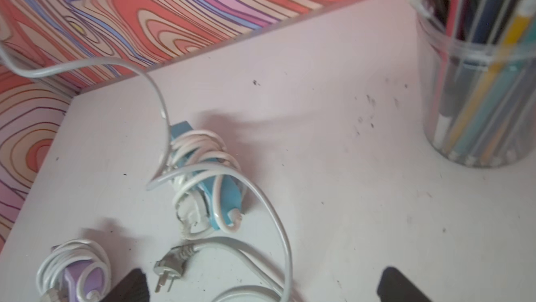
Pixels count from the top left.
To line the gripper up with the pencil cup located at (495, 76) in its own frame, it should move 13 centimeters right and 5 centimeters up.
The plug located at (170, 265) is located 28 centimeters from the end effector's fingertips.
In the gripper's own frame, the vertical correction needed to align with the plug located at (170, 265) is 20 centimeters down.
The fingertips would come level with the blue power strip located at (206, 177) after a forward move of 18 centimeters.
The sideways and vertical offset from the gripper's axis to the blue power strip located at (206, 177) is 6 centimeters left and 9 centimeters down.
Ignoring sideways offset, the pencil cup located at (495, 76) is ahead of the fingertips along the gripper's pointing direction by 8 centimeters.
